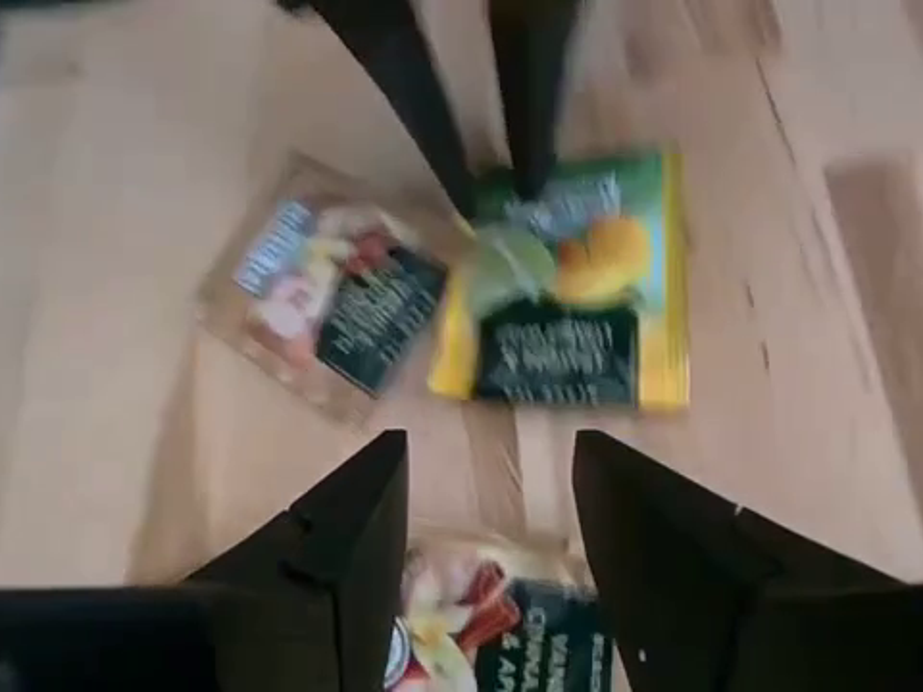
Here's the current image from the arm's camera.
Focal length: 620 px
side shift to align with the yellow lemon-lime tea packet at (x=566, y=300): right: 2.3 centimetres
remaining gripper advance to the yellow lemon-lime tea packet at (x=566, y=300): 7.1 centimetres
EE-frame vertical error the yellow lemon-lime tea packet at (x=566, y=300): up: 0.6 centimetres
